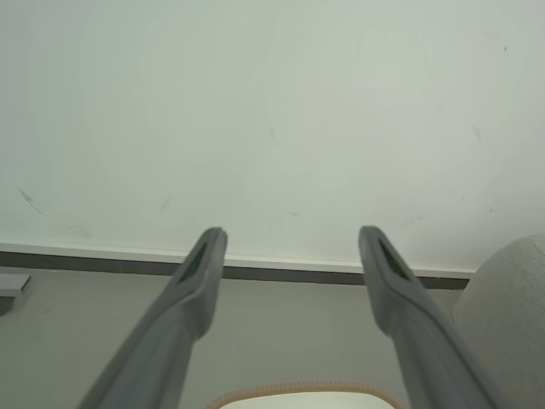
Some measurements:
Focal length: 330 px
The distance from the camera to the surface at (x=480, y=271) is 0.591 meters.
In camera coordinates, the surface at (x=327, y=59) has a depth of 0.544 meters.
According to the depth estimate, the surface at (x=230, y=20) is 0.500 meters from the camera.
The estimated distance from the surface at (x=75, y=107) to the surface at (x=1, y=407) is 0.460 meters.
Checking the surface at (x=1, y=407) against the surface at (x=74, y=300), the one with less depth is the surface at (x=1, y=407).
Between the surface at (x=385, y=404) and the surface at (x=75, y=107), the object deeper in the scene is the surface at (x=75, y=107).
